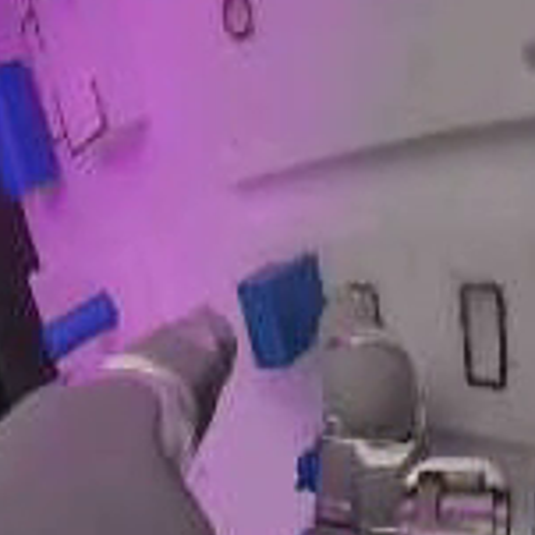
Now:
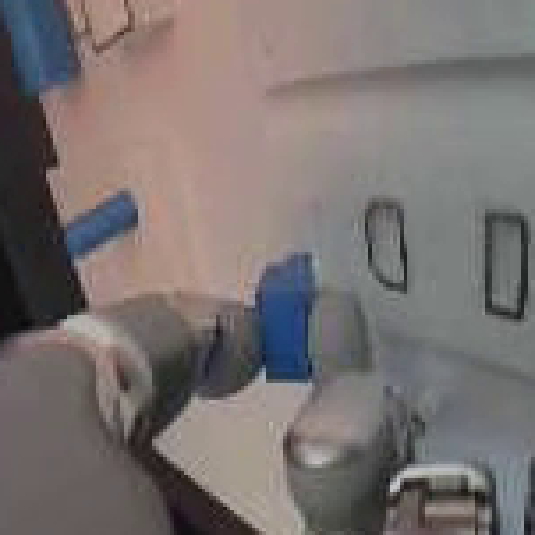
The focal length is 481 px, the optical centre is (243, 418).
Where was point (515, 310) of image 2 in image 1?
[496, 379]
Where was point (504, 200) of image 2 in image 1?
[478, 270]
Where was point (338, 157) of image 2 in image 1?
[310, 245]
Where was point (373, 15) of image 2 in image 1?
[338, 101]
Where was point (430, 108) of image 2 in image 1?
[398, 187]
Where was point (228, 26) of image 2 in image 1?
[199, 124]
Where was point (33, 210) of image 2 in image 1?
[15, 314]
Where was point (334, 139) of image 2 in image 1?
[306, 228]
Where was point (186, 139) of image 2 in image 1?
[161, 239]
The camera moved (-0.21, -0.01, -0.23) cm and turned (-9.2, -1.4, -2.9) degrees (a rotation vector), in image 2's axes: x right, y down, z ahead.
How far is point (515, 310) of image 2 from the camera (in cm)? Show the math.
In image 1: (496, 379)
Lens distortion: too large to triangulate
Estimated depth: about 11.4 cm
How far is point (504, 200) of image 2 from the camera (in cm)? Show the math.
In image 1: (478, 270)
Lens distortion: too large to triangulate
Estimated depth: about 10.4 cm
